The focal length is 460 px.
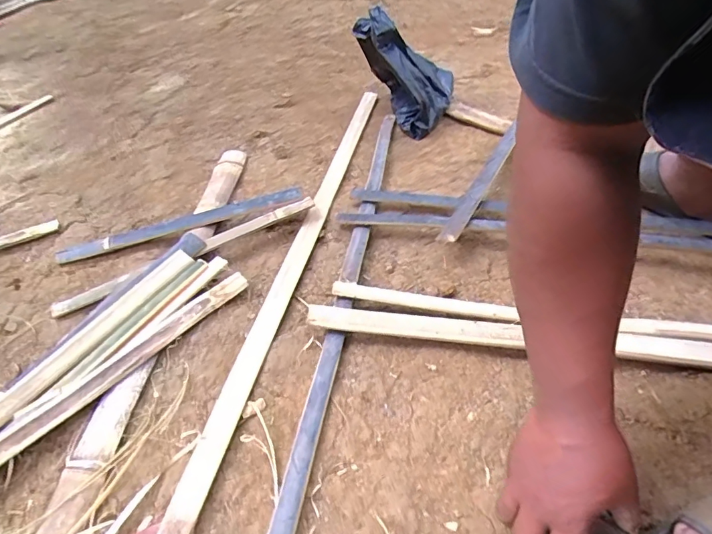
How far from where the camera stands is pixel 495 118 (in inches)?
34.98

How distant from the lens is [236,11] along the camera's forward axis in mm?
1409

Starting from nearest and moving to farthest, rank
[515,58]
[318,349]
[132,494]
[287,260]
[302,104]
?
[515,58], [132,494], [318,349], [287,260], [302,104]

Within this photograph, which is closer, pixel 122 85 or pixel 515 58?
pixel 515 58

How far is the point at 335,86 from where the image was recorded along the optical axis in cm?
104.7

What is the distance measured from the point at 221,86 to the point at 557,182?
94.8cm

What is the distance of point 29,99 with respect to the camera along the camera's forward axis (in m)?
1.088

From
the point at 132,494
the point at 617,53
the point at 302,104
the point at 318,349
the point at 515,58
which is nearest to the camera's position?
the point at 617,53

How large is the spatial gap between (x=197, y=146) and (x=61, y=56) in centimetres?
67.9

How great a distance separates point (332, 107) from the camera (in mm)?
978

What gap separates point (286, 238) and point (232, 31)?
2.779ft

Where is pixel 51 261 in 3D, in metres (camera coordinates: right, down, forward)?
(-0.493, -0.009, 0.718)

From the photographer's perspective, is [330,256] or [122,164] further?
[122,164]

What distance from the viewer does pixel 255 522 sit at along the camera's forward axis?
44.9 centimetres

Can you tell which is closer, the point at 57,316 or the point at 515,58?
the point at 515,58

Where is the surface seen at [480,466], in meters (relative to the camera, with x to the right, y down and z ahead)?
(0.127, 0.206, 0.480)

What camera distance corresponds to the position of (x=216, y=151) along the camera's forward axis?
88.6cm

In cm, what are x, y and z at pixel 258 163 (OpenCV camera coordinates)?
(-18.4, -19.5, 85.9)

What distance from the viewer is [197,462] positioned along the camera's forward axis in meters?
0.472

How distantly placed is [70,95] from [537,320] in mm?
1210

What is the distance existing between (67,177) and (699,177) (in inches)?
41.66

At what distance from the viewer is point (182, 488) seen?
454mm

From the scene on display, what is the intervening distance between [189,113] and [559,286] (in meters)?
0.907
